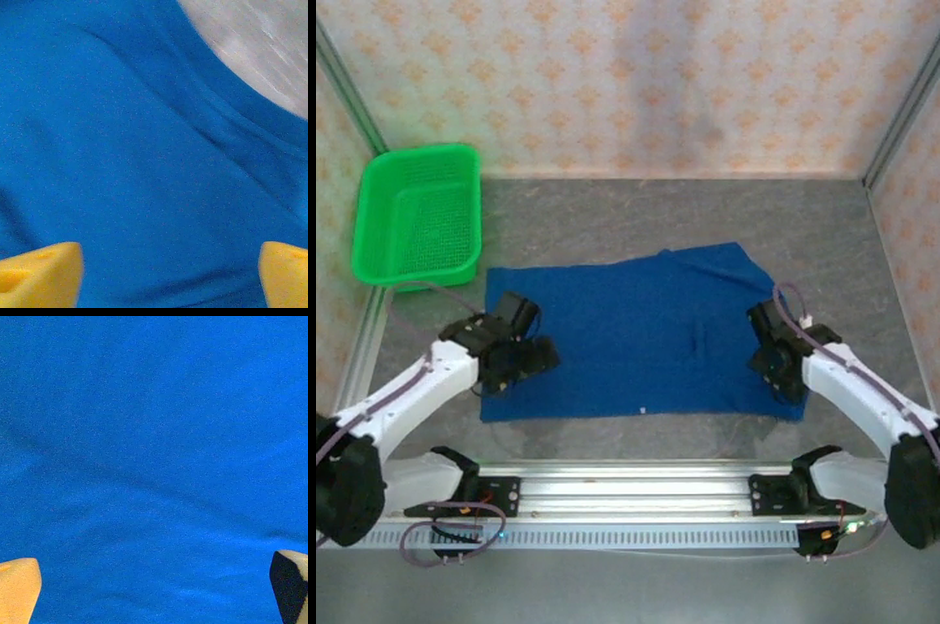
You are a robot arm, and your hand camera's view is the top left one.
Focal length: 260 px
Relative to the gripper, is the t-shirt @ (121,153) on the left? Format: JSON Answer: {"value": true}
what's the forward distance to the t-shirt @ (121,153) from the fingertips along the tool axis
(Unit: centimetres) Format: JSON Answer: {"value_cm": 9.3}
